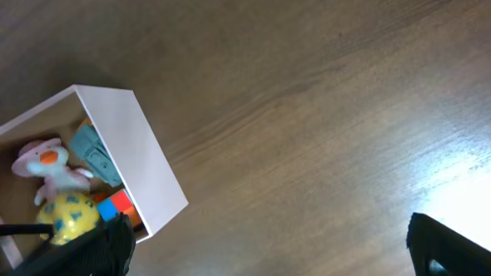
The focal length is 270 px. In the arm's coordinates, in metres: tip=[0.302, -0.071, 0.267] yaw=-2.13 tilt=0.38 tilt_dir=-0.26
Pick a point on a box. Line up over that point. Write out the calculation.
Box: at (106, 104)
Where the gripper would land: (288, 143)
Error right in the image ≈ -0.216 m
Error up in the image ≈ 0.050 m
Image right, in the arm's axes = (cos(yaw), sin(yaw)) = (cos(-2.13), sin(-2.13)) = (-0.531, -0.848)
Image up, in the arm's axes = (-sin(yaw), cos(yaw)) = (0.848, -0.531)
Move = error right * image right + error up * image up = -0.216 * (-0.531, -0.848) + 0.050 * (0.848, -0.531) = (0.157, 0.157) m
New position = tip + move = (0.302, -0.071) + (0.157, 0.157) = (0.459, 0.086) m
Length of the move = sqrt(0.157^2 + 0.157^2) = 0.222 m
Lined up to begin with (within 0.02 m)? 0.222 >= 0.02, so no
